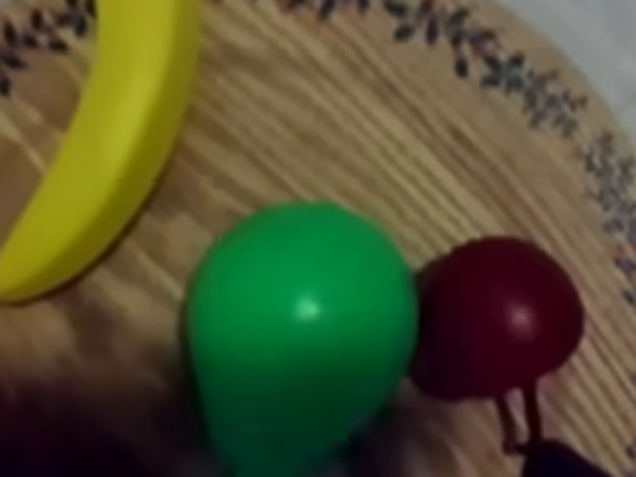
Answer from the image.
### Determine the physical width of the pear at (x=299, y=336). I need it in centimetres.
6.2 cm

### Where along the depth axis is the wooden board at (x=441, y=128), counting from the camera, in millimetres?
267 mm

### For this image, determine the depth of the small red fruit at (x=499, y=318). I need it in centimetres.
21.3 cm

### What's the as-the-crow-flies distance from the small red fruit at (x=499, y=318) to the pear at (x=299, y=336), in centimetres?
5.9 cm

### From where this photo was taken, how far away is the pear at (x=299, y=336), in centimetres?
20.3 cm

